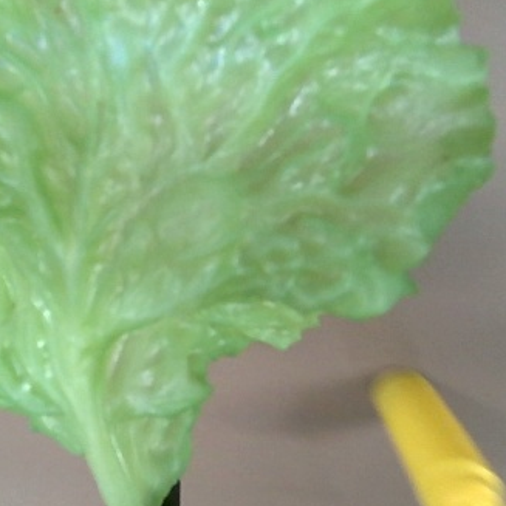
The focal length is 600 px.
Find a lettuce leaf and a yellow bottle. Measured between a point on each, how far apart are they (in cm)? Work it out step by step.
Lettuce leaf: pixel (180, 141), depth ~ 10.4 cm
Yellow bottle: pixel (455, 485), depth ~ 37.0 cm
Offset in the image plane ~ 22.1 cm
Depth offset = 37.0 - 10.4 = 26.6 cm
Straight-line distance = sqrt(offset in the image plane**2 + depth offset**2) = sqrt(22.1**2 + 26.6**2) = 34.6 cm
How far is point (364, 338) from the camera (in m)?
0.491
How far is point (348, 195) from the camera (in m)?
0.111
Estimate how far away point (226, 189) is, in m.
0.105
